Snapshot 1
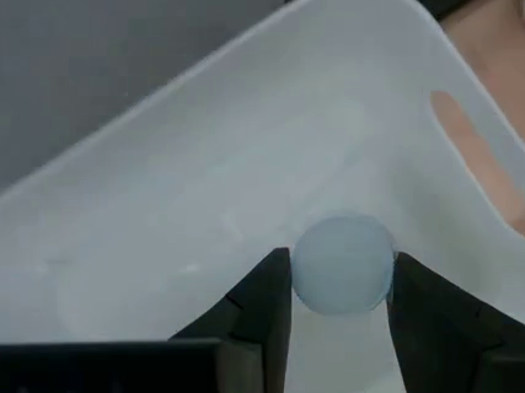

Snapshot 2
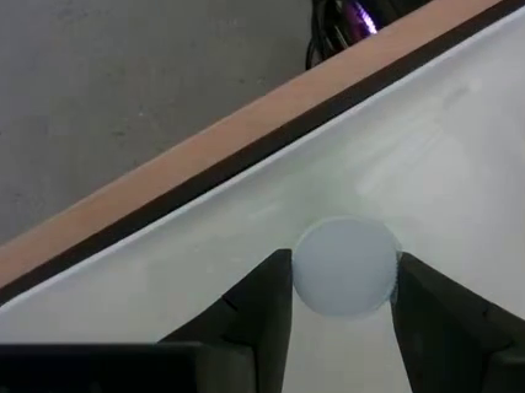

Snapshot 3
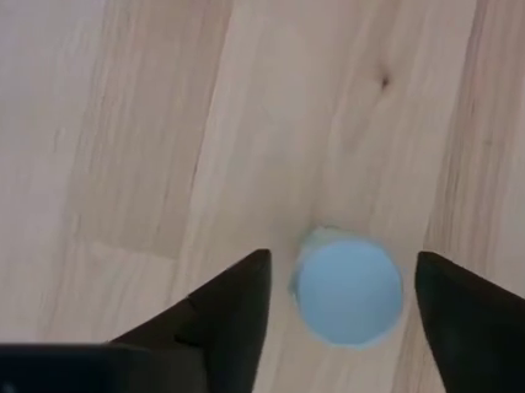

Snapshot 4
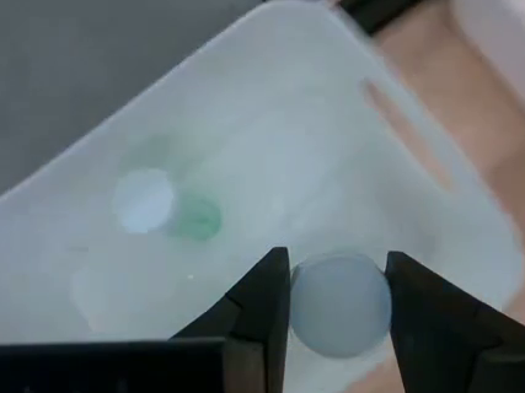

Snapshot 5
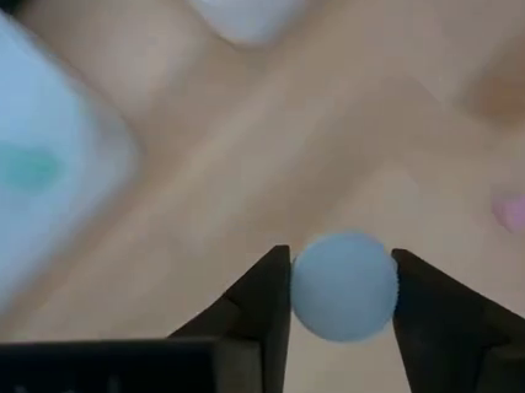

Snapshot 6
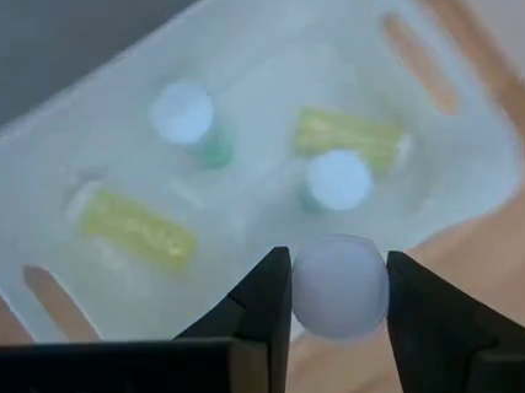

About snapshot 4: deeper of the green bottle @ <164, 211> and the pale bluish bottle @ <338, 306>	The green bottle.
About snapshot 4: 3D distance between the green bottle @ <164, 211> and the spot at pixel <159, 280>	78 mm.
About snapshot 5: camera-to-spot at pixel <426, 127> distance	250 mm.
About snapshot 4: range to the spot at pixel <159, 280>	227 mm.
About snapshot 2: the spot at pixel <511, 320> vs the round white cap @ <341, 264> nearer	The spot at pixel <511, 320>.
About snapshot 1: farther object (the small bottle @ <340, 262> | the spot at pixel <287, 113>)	The spot at pixel <287, 113>.
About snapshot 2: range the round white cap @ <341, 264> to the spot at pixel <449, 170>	93 mm.
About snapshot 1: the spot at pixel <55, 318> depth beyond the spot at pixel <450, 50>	92 mm.
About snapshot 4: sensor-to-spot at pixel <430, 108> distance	214 mm.
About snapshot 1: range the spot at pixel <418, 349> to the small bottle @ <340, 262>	28 mm.
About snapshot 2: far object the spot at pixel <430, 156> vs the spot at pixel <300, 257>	The spot at pixel <430, 156>.
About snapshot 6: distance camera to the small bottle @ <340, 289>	97 mm.
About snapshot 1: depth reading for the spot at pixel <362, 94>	181 mm.
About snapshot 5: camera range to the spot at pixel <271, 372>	76 mm.
